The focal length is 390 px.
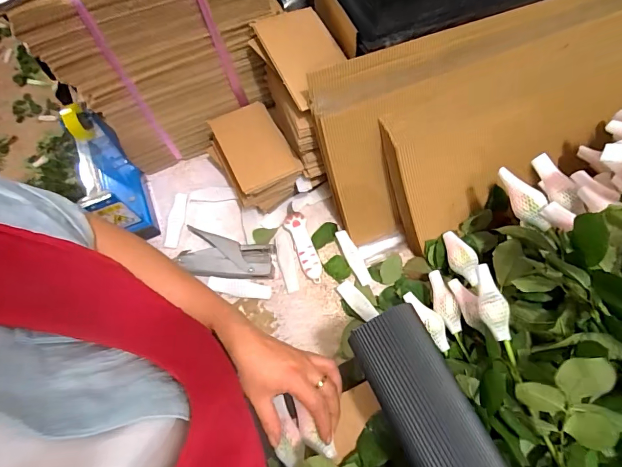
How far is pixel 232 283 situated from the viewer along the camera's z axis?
22.66 inches

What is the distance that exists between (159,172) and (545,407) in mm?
646

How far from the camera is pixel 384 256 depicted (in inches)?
22.46

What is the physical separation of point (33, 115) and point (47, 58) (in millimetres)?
1959

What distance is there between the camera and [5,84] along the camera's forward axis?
2236 millimetres

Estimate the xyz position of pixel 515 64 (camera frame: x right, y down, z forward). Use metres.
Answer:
(0.262, -0.215, 0.475)

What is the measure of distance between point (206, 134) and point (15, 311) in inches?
19.69

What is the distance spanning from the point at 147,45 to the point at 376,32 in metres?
0.29

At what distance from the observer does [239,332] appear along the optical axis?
417mm

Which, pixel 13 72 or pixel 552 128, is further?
pixel 13 72

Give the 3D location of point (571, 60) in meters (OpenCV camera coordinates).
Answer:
(0.350, -0.232, 0.494)

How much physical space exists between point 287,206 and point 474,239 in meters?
0.29

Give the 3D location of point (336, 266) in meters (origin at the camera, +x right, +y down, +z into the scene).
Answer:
(0.038, 0.047, 0.563)

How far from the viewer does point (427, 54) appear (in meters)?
0.47

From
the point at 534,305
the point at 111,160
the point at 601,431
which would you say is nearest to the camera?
the point at 601,431

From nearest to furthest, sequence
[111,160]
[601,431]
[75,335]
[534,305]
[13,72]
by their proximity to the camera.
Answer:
[75,335] → [601,431] → [534,305] → [111,160] → [13,72]

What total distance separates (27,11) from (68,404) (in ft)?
1.43

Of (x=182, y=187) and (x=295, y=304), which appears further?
(x=182, y=187)

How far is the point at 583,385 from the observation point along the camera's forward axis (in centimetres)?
32.2

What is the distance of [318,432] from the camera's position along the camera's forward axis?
402mm

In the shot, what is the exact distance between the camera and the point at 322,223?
2.021ft

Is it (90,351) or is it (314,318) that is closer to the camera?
(90,351)

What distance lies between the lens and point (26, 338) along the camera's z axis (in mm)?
195
